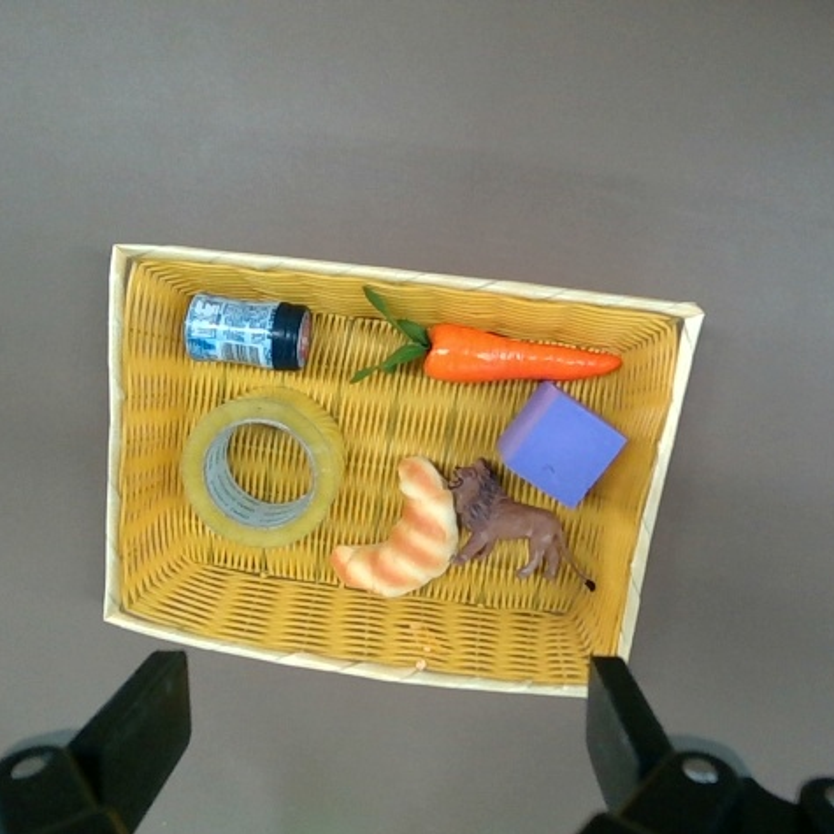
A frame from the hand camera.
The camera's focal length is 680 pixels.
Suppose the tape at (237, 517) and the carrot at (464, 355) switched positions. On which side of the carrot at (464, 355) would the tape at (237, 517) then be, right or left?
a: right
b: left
a
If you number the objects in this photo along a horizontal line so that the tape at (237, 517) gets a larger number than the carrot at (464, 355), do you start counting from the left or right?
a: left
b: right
b
